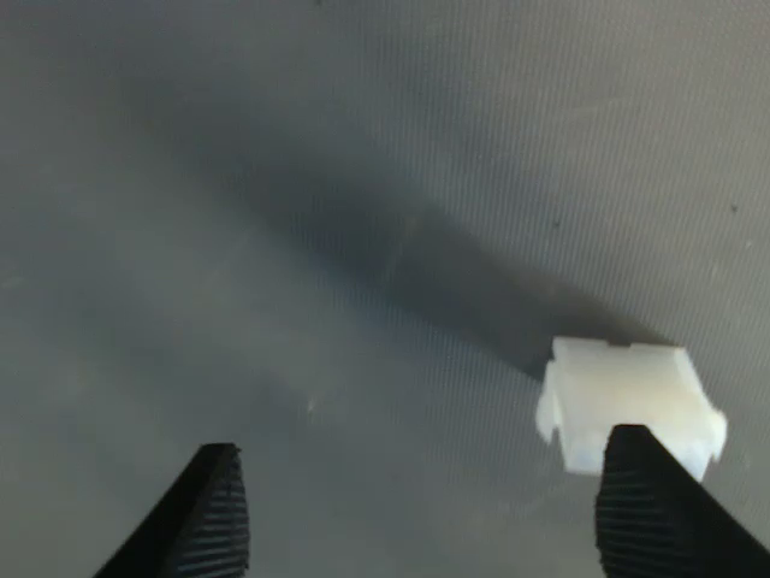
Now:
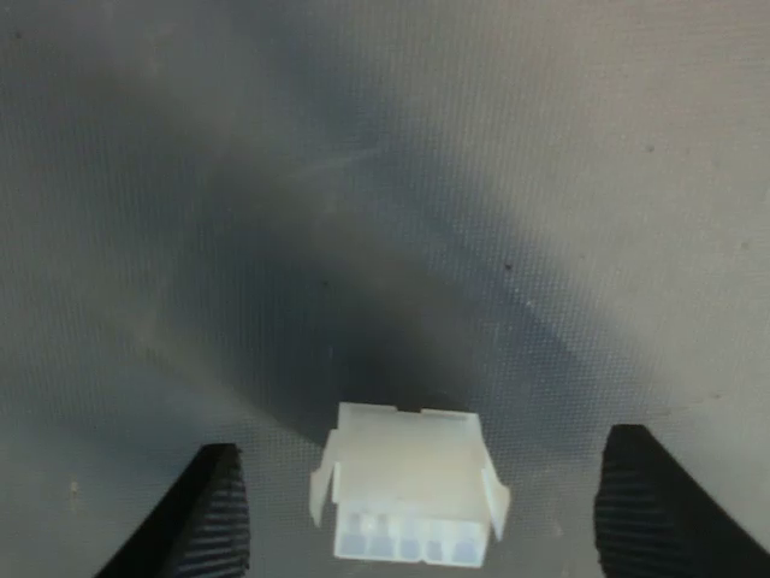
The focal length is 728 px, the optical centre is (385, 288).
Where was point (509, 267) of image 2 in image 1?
[735, 209]
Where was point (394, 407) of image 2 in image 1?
[605, 342]
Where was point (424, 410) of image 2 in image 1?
[633, 344]
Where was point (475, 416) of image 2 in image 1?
[684, 350]
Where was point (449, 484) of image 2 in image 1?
[673, 409]
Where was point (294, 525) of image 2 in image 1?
[494, 448]
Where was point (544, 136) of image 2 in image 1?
out of view
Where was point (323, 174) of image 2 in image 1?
[566, 120]
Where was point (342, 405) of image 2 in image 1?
[557, 339]
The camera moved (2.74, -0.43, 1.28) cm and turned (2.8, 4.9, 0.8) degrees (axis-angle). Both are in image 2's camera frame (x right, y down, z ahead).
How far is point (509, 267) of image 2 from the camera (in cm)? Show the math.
In image 1: (735, 209)
Lens distortion: small
Corrected for the turn = (735, 209) rotated by (-2.8, -4.9, -0.8) degrees = (659, 243)
Parallax in x = 659 − 509 = 150 px
Pixels from centre = 659 − 385 = 274 px
Depth = (focal length × move right − pixels from centre × move ahead) / parallax = (728 × 2.74 − 274 × 1.28) / 150 = (1994.72 − 350.72) / 150 = 1644 / 150 = 11.0 cm
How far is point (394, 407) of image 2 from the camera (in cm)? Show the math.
In image 1: (605, 342)
Lens distortion: small
Corrected for the turn = (605, 342) rotated by (-2.8, -4.9, -0.8) degrees = (540, 374)
Parallax in x = 540 − 394 = 146 px
Pixels from centre = 540 − 385 = 155 px
Depth = (focal length × move right − pixels from centre × move ahead) / parallax = (728 × 2.74 − 155 × 1.28) / 146 = (1994.72 − 198.4) / 146 = 1796.32 / 146 = 12.3 cm
